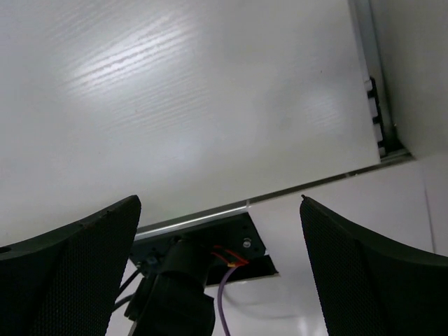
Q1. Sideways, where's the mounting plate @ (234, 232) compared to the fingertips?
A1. 1.0 cm right

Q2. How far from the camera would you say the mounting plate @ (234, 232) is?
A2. 35.9 cm

